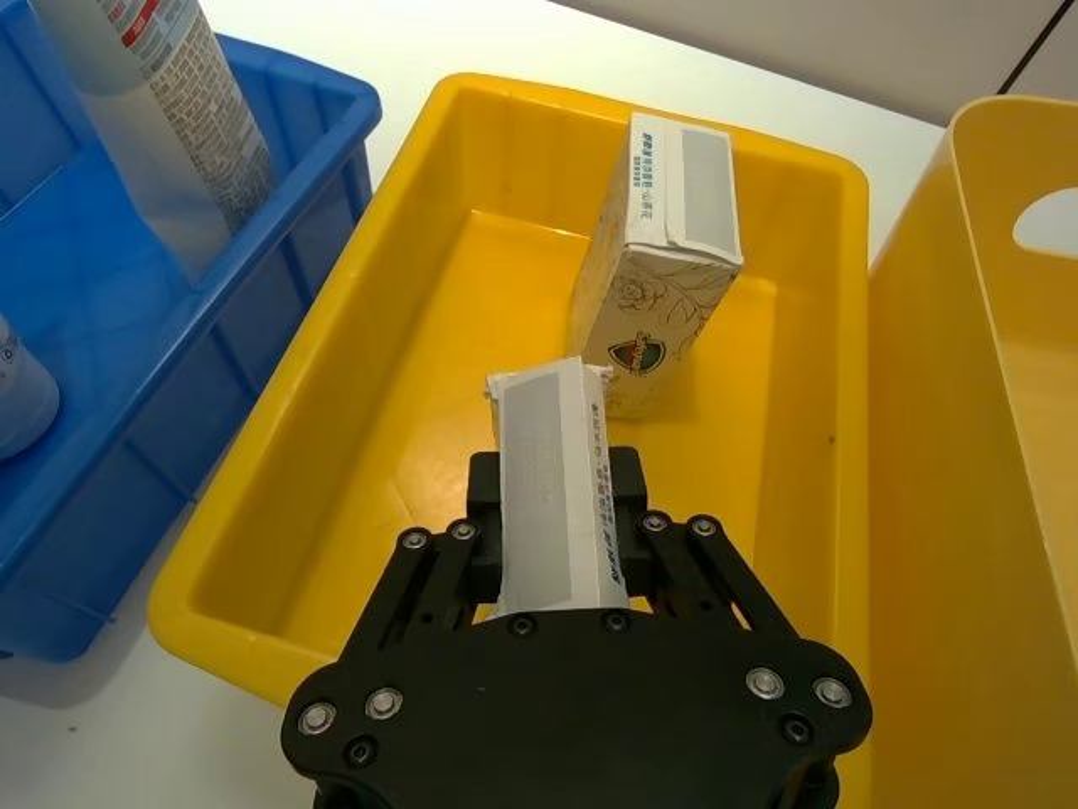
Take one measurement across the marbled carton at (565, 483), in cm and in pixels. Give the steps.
Actual size ≈ 2.5 cm
Endpoints: (500, 487), (611, 481)
Size in the image = √((611 - 500)² + (487 - 481)²) = 111 px
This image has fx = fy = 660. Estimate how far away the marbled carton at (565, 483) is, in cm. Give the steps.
Depth = focal length × actual size / size in the image = 660 × 2.5 / 111 = 14.9 cm
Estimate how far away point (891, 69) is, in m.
0.386
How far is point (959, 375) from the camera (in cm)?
17.2
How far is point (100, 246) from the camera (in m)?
0.293
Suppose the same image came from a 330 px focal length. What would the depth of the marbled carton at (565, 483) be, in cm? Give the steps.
Depth = focal length × actual size / size in the image = 330 × 2.5 / 111 = 7.4 cm
